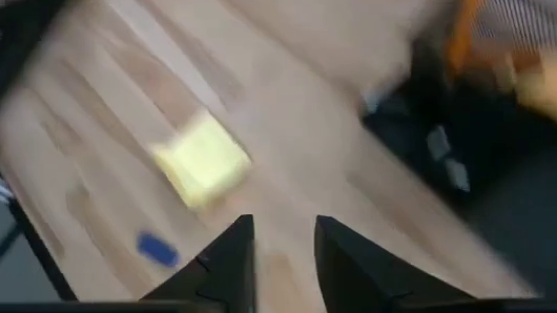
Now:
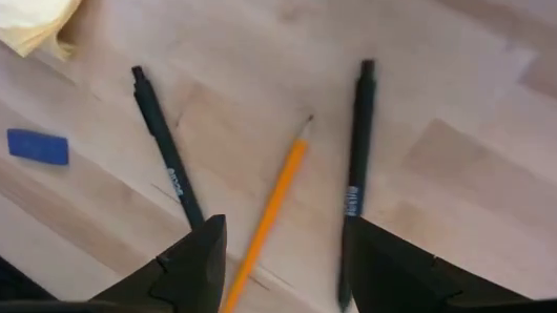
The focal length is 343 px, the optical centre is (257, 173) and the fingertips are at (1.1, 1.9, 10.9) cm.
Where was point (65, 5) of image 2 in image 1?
[217, 180]
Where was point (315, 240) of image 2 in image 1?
out of view
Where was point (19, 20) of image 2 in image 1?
[195, 185]
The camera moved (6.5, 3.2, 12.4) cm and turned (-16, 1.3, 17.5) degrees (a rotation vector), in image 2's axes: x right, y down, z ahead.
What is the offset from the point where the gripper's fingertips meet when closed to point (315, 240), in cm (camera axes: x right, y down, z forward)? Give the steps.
Same point in image 1: out of view, so can't triangulate
Estimated depth ≈ 20.4 cm
Right of the camera = (x - centre x) · depth / focal length = (315 - 257) · 20.4 / 343 = 3.4 cm
Down from the camera = (y - centre y) · depth / focal length = (240 - 173) · 20.4 / 343 = 4.0 cm
Offset = (right, down, depth) - fingertips = (3.4, 4.0, 20.4) - (1.1, 1.9, 10.9) = (2.3, 2.1, 9.5) cm
Between the fingers? no
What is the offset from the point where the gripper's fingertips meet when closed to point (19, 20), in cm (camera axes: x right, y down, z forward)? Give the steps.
Same point in image 1: (195, 185)
Lens distortion: small
With the camera's turn undone = (195, 185) rotated by (16, -1.3, -17.5) degrees = (177, 109)
Parallax in x = 177 - 19 = 158 px
Pixels from centre = 177 - 257 = -80 px
Depth = (focal length · move right - pixels from centre · move ahead) / parallax = (343 · 6.5 - (-80) · 12.4) / 158 = (2229.5 - (-992)) / 158 = 3221.5 / 158 = 20.4 cm
Right of the camera ≈ -14.4 cm
Down from the camera ≈ -9.2 cm
Offset = (right, down, depth) - fingertips = (-14.4, -9.2, 20.4) - (1.1, 1.9, 10.9) = (-15.5, -11.1, 9.5) cm
Between the fingers? no
